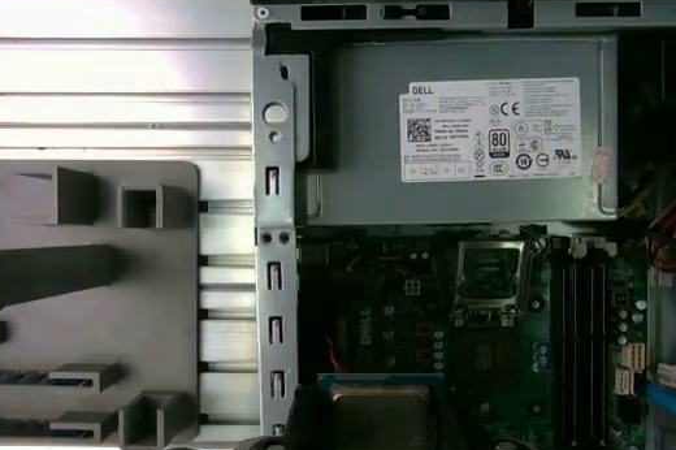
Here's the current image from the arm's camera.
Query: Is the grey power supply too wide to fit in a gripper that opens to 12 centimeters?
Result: Nope.
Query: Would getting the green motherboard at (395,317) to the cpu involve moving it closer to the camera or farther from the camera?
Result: Closer.
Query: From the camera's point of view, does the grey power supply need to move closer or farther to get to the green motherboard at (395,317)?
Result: Farther.
